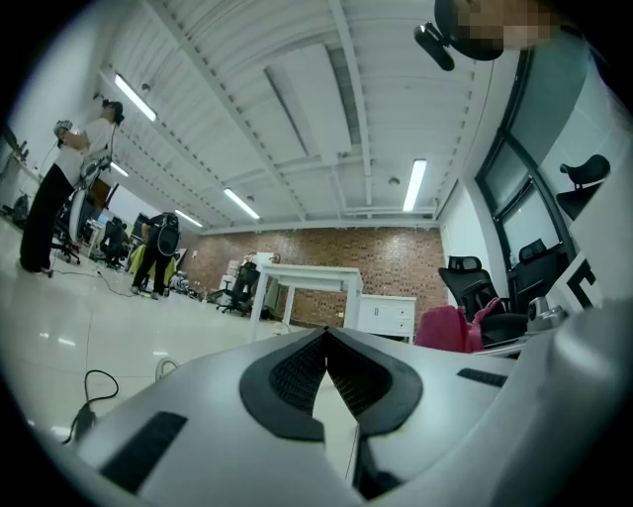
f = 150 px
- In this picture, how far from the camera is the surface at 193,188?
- 3.36 metres
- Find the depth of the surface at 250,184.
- 3.21 metres
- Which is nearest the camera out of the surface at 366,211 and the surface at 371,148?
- The surface at 371,148
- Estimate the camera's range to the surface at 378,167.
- 2.40 metres
